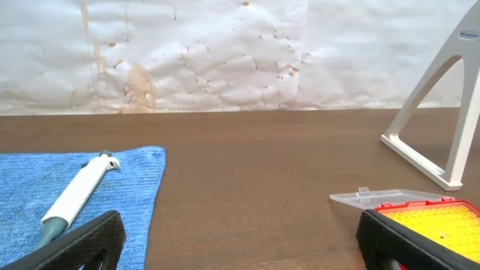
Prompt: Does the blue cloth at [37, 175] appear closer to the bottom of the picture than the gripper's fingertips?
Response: no

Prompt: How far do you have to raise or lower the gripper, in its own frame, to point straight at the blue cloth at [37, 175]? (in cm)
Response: down 14.8 cm

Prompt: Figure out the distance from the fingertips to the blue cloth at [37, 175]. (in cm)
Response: 41.5 cm

